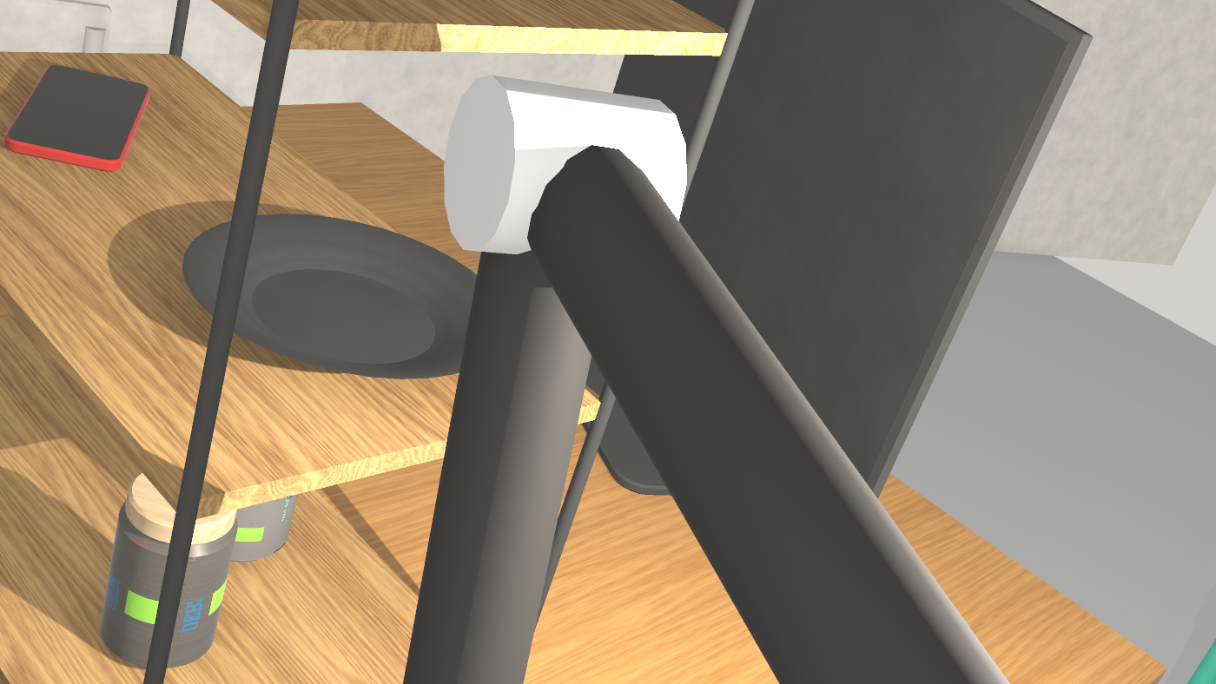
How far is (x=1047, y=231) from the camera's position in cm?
506.1

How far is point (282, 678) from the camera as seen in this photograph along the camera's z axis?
0.877 metres

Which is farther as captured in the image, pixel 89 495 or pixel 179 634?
pixel 89 495

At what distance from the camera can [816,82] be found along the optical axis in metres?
1.120

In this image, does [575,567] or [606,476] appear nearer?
[575,567]

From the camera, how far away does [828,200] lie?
1094 mm

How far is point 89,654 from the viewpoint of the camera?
84.8cm

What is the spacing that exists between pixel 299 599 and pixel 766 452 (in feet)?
2.042

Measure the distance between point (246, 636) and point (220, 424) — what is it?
10.15 inches

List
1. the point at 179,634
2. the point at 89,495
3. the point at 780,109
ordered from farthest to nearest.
the point at 780,109, the point at 89,495, the point at 179,634

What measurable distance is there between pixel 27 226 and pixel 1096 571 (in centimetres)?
285.8

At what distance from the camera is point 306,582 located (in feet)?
3.157

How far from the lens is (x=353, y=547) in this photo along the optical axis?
3.314ft

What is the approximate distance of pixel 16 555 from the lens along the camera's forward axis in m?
0.902

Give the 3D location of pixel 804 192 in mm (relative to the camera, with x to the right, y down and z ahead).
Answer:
(158, -120, 1124)

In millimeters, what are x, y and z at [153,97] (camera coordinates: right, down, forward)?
(-331, -178, 1022)

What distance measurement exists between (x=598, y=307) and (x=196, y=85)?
0.706m

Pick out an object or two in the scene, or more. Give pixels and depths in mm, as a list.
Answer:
- plate (342,295): 836 mm
- monitor (857,190): 1061 mm
